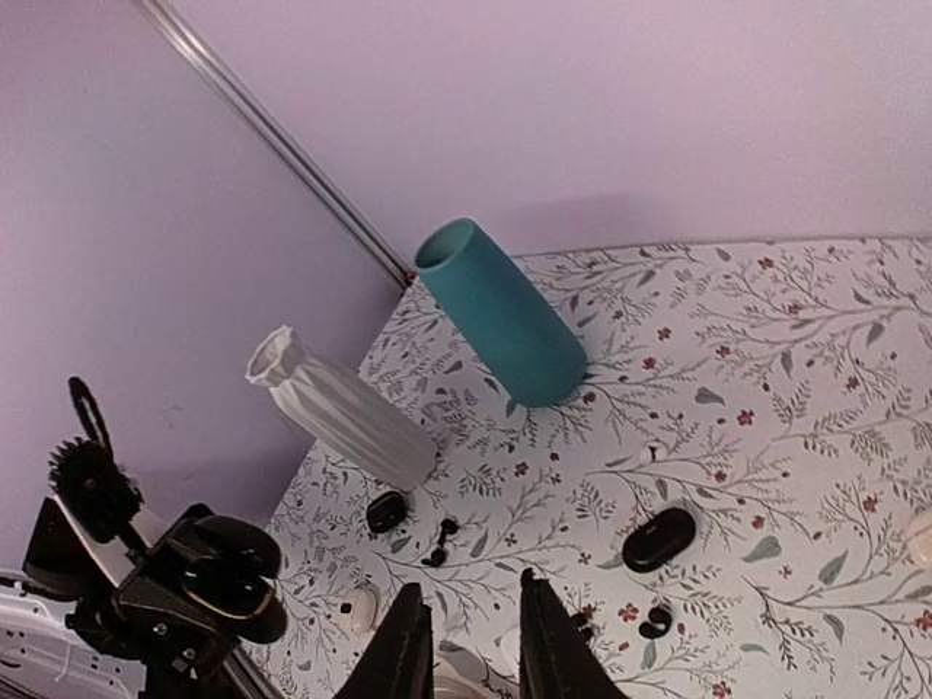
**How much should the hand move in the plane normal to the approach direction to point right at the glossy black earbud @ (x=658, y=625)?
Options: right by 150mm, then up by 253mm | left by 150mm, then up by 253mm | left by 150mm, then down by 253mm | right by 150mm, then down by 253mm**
right by 150mm, then down by 253mm

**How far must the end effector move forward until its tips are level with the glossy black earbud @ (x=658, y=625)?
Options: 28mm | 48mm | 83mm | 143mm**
143mm

